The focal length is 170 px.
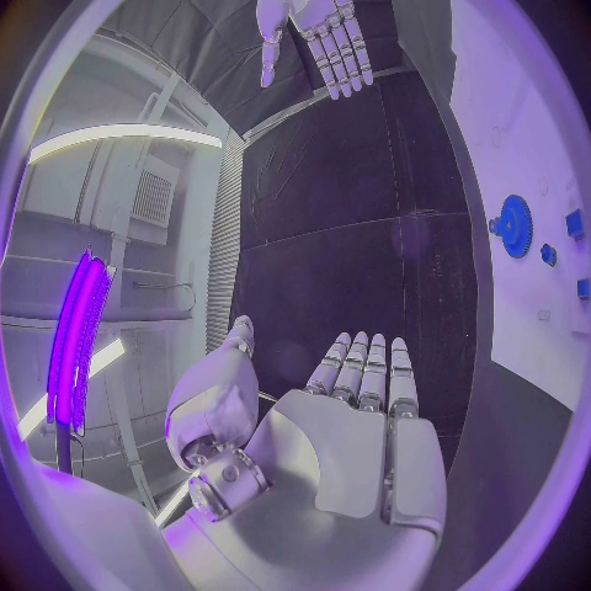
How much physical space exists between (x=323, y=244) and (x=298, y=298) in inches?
9.79

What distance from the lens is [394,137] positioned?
57.6 cm

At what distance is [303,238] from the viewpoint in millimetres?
846

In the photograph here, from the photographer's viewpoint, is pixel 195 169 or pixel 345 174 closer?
pixel 345 174

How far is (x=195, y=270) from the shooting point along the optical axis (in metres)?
1.384

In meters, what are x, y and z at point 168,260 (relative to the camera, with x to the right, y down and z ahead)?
(-1.499, -0.332, 1.568)

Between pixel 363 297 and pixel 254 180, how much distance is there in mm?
985

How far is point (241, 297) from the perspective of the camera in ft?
3.504

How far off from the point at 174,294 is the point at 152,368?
706mm

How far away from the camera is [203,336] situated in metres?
1.285

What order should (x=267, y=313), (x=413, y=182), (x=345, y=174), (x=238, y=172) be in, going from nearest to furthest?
(x=413, y=182), (x=345, y=174), (x=267, y=313), (x=238, y=172)

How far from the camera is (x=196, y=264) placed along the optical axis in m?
1.377

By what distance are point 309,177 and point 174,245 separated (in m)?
1.685

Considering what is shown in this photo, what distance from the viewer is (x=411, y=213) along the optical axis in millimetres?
574

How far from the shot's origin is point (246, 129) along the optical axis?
3.423 feet

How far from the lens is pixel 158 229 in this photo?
4.615 feet

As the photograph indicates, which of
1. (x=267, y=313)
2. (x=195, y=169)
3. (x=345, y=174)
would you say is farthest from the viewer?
(x=195, y=169)

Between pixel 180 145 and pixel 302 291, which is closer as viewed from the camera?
pixel 302 291

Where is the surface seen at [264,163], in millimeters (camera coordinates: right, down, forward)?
(-243, -761, 1038)

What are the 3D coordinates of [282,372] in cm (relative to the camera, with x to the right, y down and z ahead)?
(-8.7, 33.8, 88.9)

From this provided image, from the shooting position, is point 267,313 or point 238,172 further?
point 238,172

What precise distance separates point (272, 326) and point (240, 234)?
583mm

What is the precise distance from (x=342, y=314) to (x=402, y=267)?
30.2 cm
